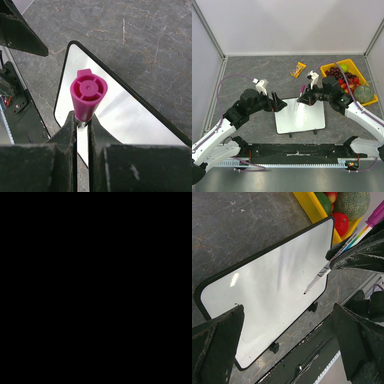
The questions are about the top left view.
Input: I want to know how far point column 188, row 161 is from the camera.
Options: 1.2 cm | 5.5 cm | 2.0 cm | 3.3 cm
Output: 3.3 cm
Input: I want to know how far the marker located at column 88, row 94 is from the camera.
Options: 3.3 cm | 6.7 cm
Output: 6.7 cm
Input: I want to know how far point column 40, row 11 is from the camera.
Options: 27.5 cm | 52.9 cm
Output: 52.9 cm
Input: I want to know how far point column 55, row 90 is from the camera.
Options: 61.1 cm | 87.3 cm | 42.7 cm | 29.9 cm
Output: 42.7 cm
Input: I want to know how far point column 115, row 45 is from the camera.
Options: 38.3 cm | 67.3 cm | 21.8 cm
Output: 38.3 cm
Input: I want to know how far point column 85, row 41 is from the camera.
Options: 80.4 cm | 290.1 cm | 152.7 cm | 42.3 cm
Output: 42.3 cm
